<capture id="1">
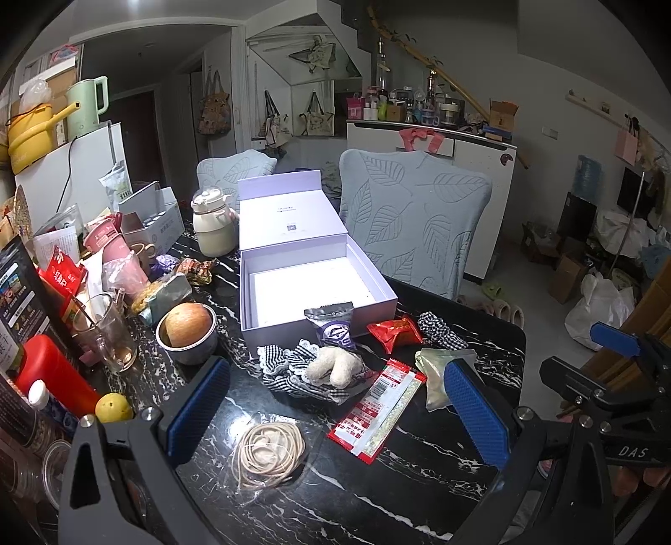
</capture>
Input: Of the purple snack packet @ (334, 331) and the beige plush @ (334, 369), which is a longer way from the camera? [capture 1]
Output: The purple snack packet
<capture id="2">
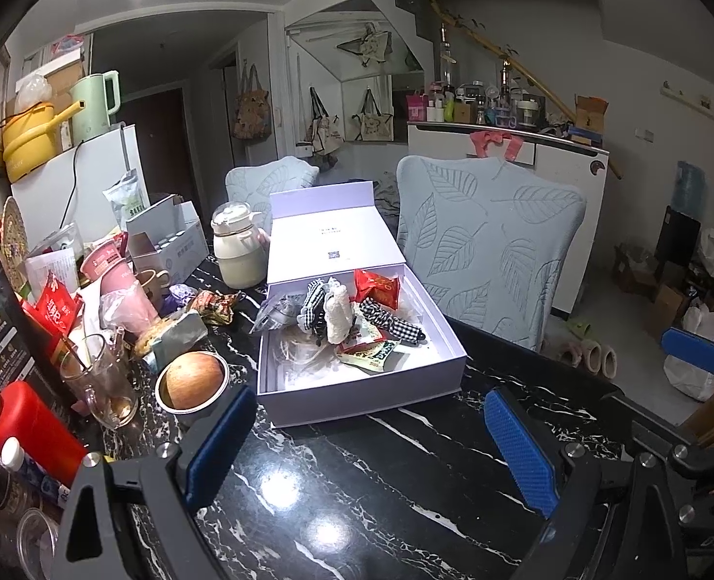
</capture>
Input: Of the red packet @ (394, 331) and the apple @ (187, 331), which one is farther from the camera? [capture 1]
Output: The red packet
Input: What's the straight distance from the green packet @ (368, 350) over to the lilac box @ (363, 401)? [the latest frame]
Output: About 81 mm
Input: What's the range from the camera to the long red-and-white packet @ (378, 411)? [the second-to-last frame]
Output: About 270 mm
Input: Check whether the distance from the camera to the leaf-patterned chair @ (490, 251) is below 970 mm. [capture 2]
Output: Yes
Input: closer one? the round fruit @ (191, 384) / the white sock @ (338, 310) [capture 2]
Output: The round fruit
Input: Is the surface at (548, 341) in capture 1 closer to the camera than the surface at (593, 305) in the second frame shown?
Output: Yes
